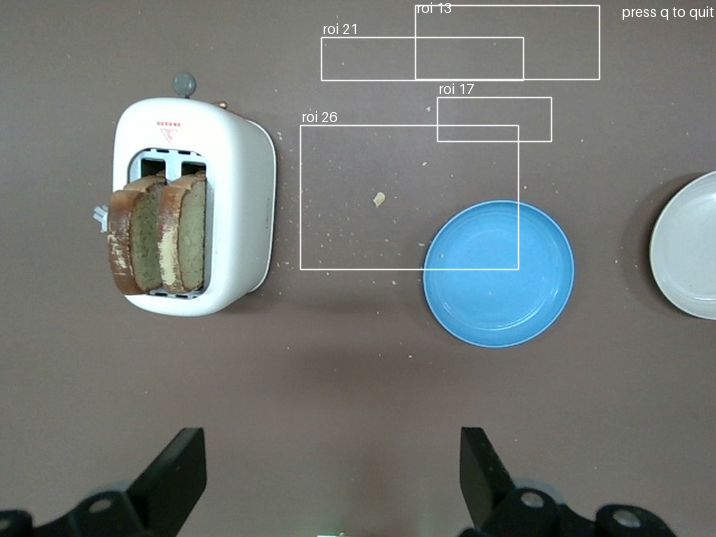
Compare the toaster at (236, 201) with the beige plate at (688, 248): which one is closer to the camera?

The toaster is nearer.

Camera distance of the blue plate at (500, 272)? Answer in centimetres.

59.0 cm.

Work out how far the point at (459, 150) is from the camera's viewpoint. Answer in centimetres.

I'd estimate 56.7 cm.

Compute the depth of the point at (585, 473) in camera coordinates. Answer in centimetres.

Roughly 64.4 cm from the viewpoint.

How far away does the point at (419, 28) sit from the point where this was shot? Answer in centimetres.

Close to 54.2 cm.

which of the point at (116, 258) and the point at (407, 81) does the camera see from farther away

That's the point at (407, 81).

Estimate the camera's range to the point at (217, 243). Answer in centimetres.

It's 43.7 cm away.

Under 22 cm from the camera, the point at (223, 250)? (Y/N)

N

